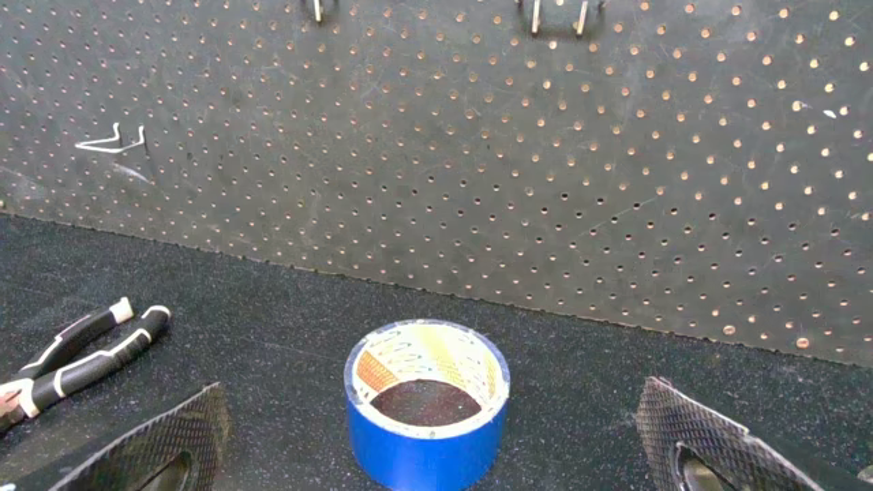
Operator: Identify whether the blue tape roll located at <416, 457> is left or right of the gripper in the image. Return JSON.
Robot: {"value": "left"}
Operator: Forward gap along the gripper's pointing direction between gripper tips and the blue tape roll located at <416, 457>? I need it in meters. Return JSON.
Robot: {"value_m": 0.073}
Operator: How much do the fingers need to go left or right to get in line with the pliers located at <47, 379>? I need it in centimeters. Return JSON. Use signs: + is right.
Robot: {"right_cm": -24.4}
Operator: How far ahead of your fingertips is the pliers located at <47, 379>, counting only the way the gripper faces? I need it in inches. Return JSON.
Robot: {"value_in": 5.0}
